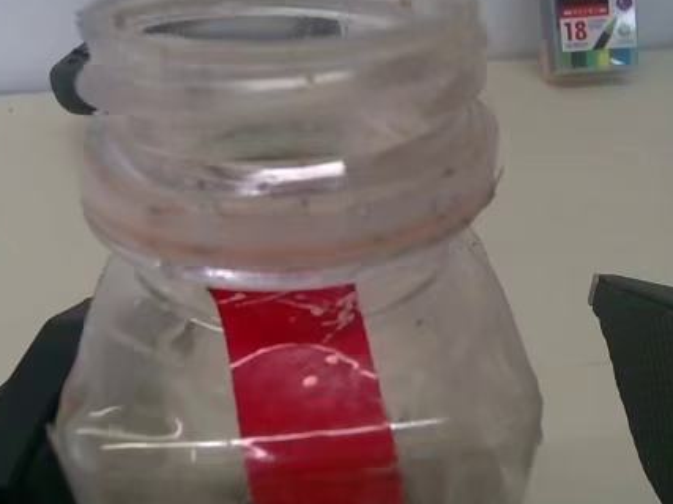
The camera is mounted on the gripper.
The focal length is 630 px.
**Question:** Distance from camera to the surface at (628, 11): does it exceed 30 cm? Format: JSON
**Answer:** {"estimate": true}

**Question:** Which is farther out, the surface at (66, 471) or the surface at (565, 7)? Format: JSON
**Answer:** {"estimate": "surface at (565, 7)"}

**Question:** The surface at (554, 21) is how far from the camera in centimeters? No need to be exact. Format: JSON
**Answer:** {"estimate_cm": 50}

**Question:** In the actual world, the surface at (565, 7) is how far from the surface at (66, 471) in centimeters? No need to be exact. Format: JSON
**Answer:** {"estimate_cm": 53}

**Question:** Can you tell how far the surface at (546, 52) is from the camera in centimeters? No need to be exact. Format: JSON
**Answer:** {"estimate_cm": 52}

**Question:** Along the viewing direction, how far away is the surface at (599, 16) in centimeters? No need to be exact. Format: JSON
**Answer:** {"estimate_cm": 50}

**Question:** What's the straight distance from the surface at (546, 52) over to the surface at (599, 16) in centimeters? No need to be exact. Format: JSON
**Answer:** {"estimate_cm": 5}

